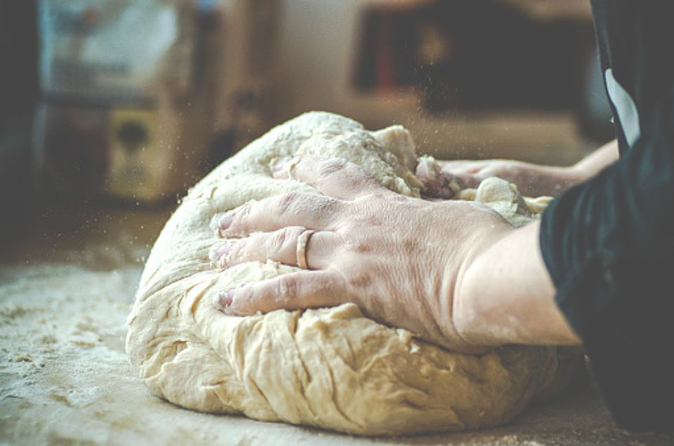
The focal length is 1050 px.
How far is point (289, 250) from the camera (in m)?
0.68
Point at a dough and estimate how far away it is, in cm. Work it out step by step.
Pixel: (319, 339)
Edges: (150, 257), (536, 394)
Span in pixels = sqrt((536 - 150)^2 + (394 - 257)^2) = 410 px
Real span: about 26.0 cm
Depth = focal length * real span / span in pixels = 1050 * 26.0 / 410 = 66.6 cm
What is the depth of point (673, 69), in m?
0.61
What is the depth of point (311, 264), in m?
0.67
